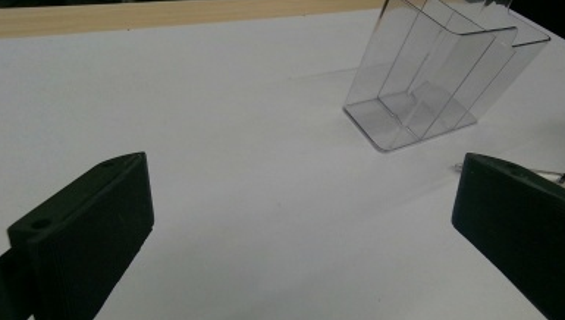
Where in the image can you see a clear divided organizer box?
(435, 68)

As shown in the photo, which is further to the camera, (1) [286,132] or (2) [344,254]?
(1) [286,132]

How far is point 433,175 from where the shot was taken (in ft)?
0.804

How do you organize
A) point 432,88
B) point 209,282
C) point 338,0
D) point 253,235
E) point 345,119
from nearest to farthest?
1. point 209,282
2. point 253,235
3. point 432,88
4. point 345,119
5. point 338,0

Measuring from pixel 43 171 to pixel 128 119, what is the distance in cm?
6.2

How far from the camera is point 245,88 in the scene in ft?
0.905

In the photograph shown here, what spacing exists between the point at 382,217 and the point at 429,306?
5.8 centimetres

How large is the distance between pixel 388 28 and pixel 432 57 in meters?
0.037

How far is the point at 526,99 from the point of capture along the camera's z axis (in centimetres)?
34.9

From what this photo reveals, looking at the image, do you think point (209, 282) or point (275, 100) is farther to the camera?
point (275, 100)

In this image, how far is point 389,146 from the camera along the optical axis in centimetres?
25.3

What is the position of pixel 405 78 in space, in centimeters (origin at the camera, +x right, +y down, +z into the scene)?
(8.4, -5.5, 21.7)

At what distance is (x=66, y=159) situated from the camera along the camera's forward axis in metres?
0.200

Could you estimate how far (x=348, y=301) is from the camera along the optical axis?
172 mm

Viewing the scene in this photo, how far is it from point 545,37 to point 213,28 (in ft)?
0.942

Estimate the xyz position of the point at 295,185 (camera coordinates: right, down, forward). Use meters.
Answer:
(0.009, 0.018, 0.217)

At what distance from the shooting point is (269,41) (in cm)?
33.2

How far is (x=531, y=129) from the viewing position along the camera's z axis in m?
0.311
